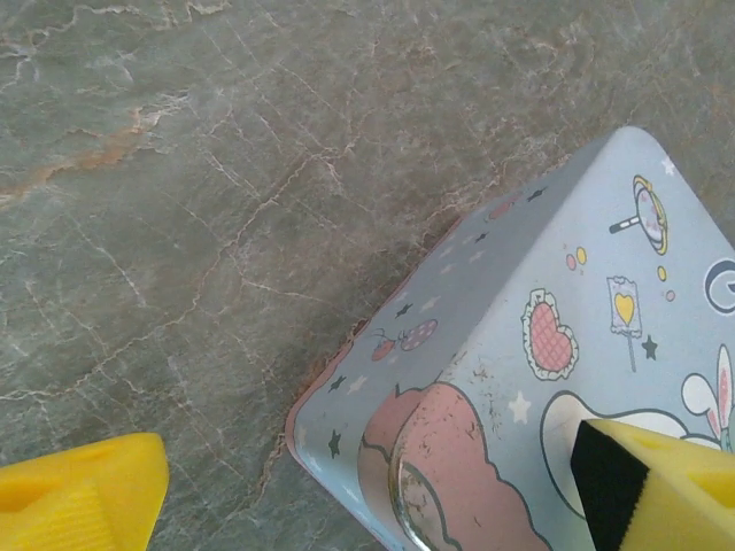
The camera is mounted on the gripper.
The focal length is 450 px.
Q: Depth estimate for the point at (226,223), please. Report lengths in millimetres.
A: Roughly 148 mm.
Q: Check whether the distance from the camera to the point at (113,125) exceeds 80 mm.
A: yes
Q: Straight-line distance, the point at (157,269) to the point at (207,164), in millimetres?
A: The distance is about 38 mm.
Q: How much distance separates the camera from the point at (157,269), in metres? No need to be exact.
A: Its depth is about 0.14 m.
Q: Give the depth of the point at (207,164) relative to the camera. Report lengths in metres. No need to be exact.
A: It's 0.15 m away.
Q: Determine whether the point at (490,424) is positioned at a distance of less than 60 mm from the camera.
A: no
